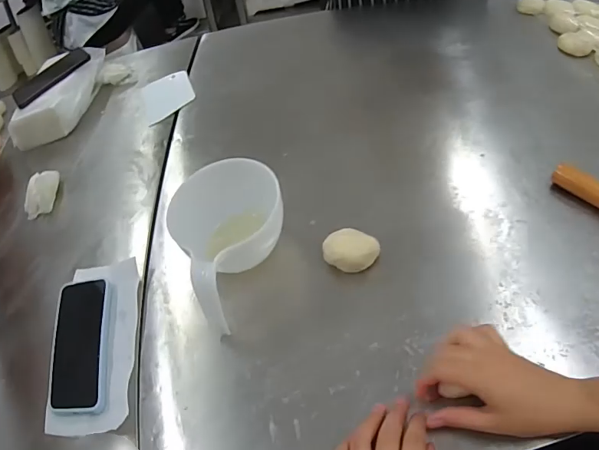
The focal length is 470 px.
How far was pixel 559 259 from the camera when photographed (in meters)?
0.41

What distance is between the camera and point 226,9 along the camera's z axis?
7.873ft

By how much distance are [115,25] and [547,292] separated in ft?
6.01

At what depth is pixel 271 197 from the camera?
449 mm

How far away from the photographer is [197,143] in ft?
2.11

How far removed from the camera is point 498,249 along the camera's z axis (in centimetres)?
43.8

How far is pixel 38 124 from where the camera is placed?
68.3 centimetres

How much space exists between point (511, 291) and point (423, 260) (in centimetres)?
9.3

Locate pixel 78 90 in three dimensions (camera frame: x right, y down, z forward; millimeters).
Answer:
(-385, -206, 707)

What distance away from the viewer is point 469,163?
0.52m

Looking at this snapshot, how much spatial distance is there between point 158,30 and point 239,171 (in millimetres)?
1880

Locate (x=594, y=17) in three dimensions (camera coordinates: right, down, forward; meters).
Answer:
(0.506, -0.373, 0.651)

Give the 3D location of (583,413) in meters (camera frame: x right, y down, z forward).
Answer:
(0.193, 0.144, 0.274)

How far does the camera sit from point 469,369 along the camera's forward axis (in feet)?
1.07

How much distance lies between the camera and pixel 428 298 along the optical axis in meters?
0.43
